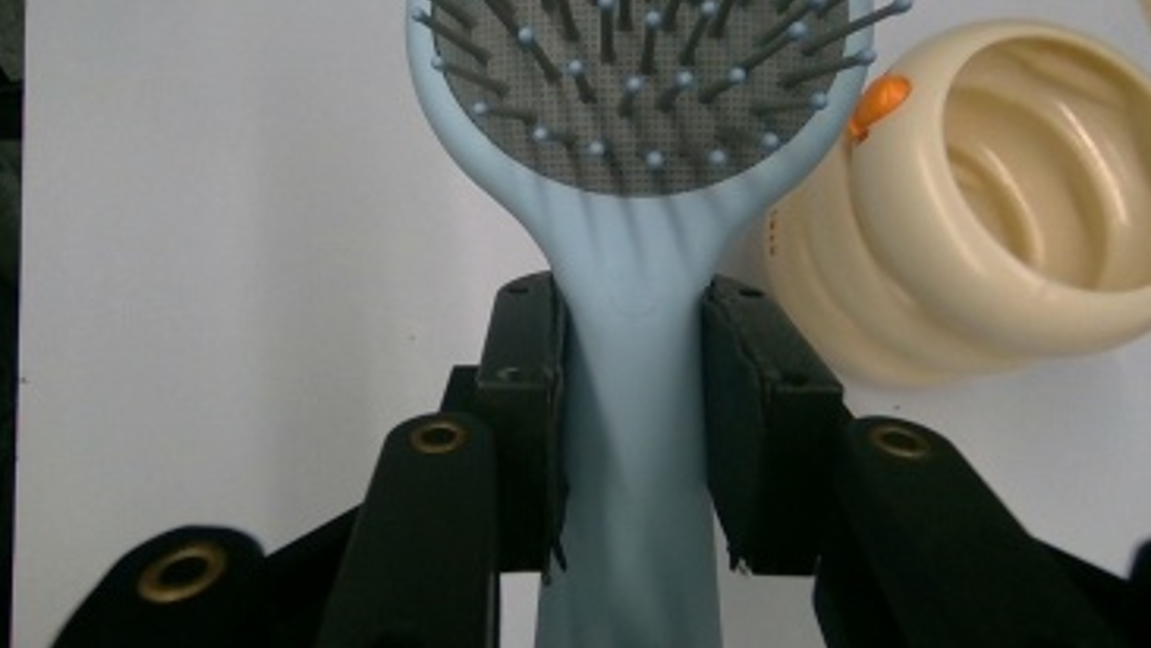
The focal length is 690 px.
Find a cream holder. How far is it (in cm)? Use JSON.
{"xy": [1042, 228], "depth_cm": 23.6}
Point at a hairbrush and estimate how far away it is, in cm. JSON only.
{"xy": [639, 55], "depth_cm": 8.6}
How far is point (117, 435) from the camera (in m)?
0.228
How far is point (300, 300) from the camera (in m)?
0.247
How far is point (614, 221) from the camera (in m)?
0.089
